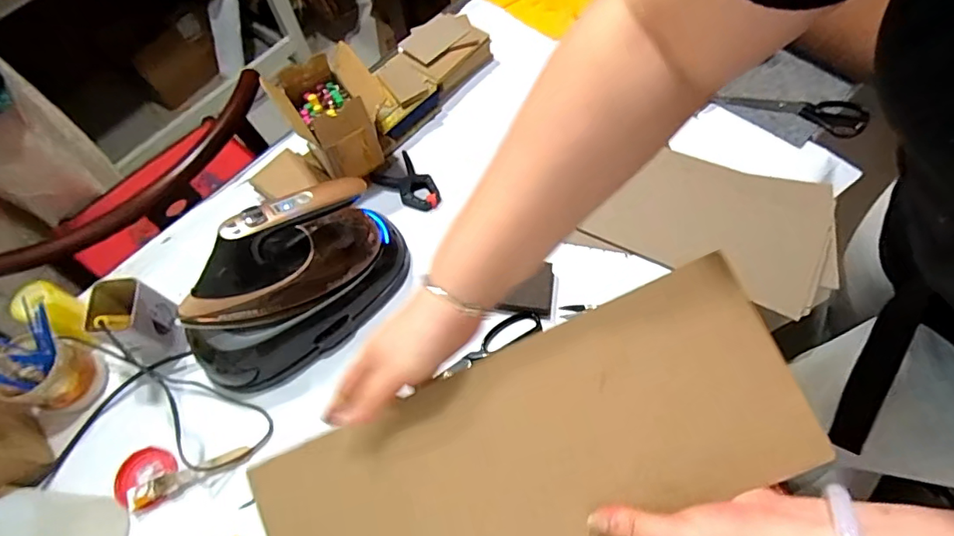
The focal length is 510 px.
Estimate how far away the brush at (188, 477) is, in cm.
61.5
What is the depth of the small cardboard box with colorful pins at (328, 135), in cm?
73.1
